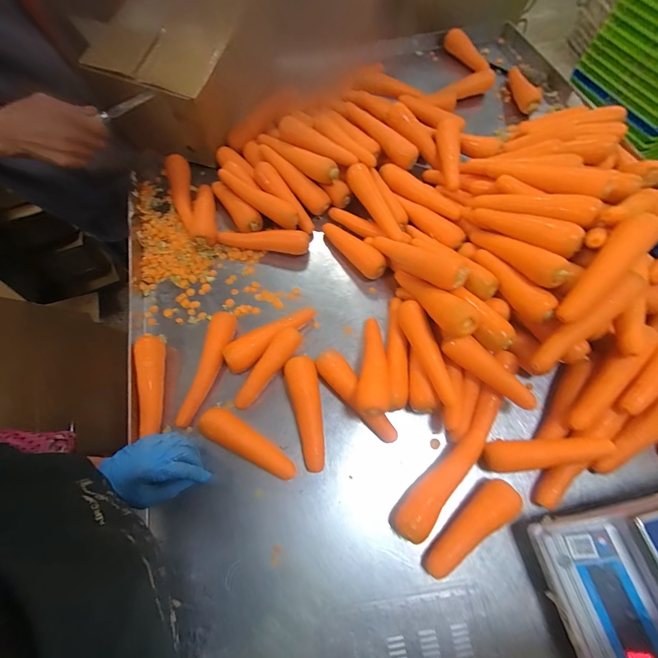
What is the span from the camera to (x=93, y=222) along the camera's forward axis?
0.720 meters

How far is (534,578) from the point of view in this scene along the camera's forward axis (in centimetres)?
43.3

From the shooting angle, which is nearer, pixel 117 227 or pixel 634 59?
pixel 117 227

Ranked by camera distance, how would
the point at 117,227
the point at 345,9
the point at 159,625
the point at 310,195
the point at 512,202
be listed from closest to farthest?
the point at 159,625, the point at 512,202, the point at 310,195, the point at 117,227, the point at 345,9

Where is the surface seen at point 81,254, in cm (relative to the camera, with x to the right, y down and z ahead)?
(-97.3, -29.3, 120.9)

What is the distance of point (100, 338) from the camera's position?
1.031m

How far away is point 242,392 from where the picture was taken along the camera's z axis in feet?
1.611

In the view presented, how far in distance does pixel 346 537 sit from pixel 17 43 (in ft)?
2.968

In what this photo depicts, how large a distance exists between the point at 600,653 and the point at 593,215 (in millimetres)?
577

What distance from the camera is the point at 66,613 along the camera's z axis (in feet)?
0.574

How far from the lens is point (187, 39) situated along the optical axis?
600 millimetres

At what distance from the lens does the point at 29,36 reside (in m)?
0.496

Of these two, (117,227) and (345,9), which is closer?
(117,227)

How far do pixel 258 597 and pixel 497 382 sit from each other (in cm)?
45.3

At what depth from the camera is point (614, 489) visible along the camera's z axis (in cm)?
47.1

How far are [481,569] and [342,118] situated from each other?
2.677 feet

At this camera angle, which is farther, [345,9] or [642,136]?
[642,136]

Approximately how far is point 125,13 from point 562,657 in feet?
3.749

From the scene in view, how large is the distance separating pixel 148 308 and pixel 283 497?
0.414 m

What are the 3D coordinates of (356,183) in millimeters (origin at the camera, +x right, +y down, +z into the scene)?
(57, -300, 633)

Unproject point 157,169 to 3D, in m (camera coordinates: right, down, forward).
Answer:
(-0.400, -0.372, 0.715)

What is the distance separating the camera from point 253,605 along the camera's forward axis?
0.411 m

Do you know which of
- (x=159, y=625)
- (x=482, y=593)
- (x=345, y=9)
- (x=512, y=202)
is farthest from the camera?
(x=345, y=9)
